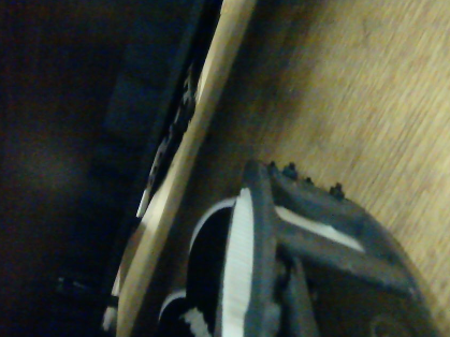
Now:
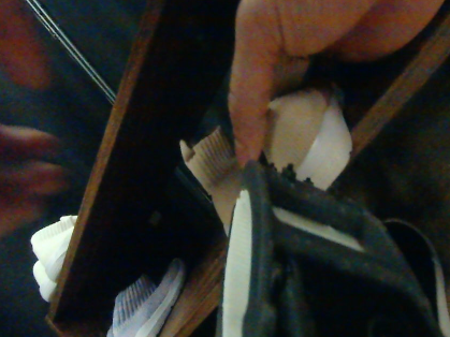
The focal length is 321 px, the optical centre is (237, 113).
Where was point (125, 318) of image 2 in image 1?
out of view
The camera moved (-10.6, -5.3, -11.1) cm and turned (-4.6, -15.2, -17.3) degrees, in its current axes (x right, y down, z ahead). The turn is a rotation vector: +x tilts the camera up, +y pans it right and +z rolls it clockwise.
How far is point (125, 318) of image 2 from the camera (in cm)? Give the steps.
Same point in image 1: out of view, so can't triangulate
Depth ~ 34.7 cm
